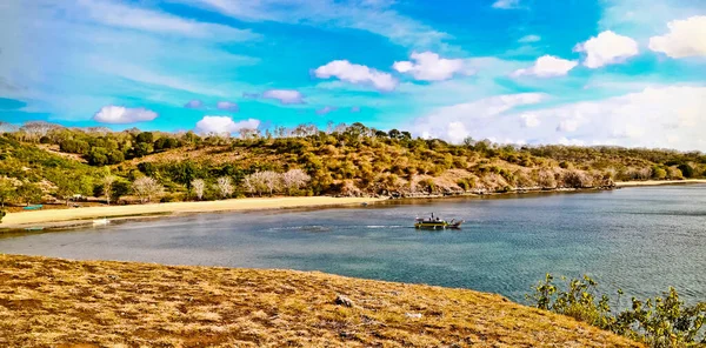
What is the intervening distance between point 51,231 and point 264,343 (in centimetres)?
6634

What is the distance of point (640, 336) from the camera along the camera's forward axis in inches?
738

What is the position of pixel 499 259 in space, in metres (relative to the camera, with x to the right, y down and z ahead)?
(13.69, 7.97, 39.84)

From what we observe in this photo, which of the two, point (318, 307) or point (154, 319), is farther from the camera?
point (318, 307)

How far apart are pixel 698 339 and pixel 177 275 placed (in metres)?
26.7

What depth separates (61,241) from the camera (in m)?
54.5

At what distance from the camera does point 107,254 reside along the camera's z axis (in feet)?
148

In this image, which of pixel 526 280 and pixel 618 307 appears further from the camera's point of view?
pixel 526 280

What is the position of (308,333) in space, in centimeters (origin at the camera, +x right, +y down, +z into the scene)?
(-162, 586, 1566)

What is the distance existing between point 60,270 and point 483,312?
21.4 meters

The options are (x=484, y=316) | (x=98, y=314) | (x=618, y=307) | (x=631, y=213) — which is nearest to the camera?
(x=98, y=314)

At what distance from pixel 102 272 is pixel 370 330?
15.9 meters

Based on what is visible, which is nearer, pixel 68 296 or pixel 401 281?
pixel 68 296

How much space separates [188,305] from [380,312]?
8343 millimetres

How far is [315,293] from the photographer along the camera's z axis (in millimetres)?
22312

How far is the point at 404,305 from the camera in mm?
20859

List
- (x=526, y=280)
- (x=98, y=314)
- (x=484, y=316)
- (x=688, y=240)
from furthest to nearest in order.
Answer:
(x=688, y=240)
(x=526, y=280)
(x=484, y=316)
(x=98, y=314)

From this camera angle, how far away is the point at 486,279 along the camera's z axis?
106ft

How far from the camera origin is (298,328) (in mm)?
16156

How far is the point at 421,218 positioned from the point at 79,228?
57.4 meters

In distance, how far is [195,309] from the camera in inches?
691

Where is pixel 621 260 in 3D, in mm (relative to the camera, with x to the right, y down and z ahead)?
(24363, 7837, 38625)

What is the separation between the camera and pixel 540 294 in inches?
1061
